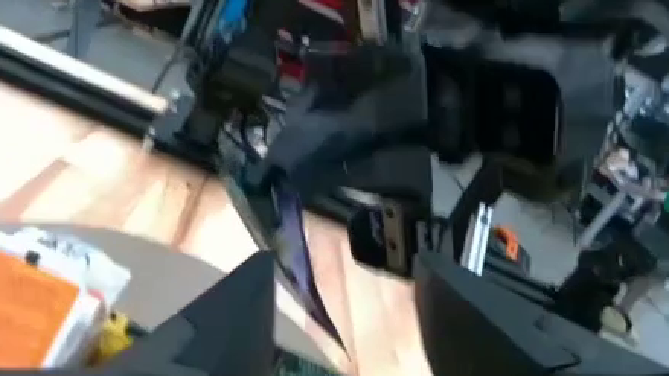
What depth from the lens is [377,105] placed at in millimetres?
197

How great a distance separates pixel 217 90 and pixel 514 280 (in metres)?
0.495

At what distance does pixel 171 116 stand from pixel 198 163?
9.1cm

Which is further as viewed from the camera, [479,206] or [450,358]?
[479,206]

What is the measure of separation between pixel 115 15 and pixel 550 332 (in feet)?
13.780

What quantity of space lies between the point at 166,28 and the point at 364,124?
3.916m

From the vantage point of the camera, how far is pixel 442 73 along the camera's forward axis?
0.703 feet

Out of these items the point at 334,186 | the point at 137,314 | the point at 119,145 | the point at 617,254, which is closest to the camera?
the point at 334,186

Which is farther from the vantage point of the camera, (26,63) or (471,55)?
(26,63)

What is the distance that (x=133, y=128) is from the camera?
59.3cm

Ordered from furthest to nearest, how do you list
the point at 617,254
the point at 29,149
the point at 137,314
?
the point at 617,254
the point at 29,149
the point at 137,314

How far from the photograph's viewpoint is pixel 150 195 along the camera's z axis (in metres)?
0.496

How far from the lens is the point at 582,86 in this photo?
0.634 feet

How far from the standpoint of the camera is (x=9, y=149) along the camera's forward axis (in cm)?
44.6

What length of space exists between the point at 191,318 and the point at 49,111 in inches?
22.76

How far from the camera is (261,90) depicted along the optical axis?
0.570 m

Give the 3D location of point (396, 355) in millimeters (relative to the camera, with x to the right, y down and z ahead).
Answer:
(57, 156, 463)

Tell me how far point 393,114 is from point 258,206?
0.069 m

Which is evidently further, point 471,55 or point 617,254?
point 617,254

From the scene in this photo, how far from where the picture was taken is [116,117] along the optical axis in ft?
1.928

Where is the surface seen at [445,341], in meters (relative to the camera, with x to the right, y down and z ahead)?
(0.020, 0.027, 0.089)

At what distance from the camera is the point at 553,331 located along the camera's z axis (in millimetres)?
69

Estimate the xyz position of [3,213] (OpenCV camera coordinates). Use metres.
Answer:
(-0.261, 0.020, 0.370)
